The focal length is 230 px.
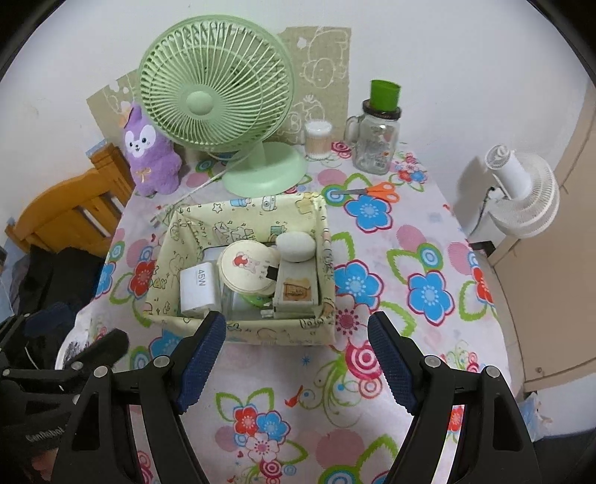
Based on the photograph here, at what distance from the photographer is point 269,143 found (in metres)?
0.47

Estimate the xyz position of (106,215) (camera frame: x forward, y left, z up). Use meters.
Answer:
(0.534, 0.601, 0.125)

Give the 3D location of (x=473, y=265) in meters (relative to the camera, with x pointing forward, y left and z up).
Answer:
(0.304, -0.300, -0.018)

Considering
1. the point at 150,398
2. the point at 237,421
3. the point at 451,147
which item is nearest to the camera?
the point at 150,398

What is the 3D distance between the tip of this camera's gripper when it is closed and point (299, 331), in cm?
6.7

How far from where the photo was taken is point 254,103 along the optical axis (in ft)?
0.73

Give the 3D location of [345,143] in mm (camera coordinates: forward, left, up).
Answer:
(494, -119, 267)

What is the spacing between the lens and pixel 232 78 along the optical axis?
0.613 feet

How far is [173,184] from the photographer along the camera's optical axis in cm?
43.5

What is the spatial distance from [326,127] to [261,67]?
0.806 ft

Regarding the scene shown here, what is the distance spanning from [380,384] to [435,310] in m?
0.13

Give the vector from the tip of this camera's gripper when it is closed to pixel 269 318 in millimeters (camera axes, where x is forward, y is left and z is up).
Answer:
(140, 34, -41)

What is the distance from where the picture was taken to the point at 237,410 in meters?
0.23

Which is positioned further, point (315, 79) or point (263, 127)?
point (315, 79)

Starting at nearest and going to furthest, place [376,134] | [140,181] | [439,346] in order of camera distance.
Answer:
[439,346]
[376,134]
[140,181]

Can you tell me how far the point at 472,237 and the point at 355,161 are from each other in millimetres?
1067

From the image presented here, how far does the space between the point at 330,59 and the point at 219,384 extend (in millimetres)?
587

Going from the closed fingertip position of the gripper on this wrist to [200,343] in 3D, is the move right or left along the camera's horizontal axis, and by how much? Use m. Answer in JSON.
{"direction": "left", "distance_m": 0.041}

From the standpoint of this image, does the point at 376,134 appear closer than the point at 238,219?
No

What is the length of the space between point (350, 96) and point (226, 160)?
1.009 ft

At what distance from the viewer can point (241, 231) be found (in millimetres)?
304

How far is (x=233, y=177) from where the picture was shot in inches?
16.62

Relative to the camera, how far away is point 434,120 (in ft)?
1.46

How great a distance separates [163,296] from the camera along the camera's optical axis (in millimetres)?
228

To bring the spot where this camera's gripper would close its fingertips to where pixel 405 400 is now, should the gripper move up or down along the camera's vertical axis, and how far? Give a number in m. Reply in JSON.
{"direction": "down", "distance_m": 0.017}

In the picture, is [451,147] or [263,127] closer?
[263,127]

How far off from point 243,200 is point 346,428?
30.2cm
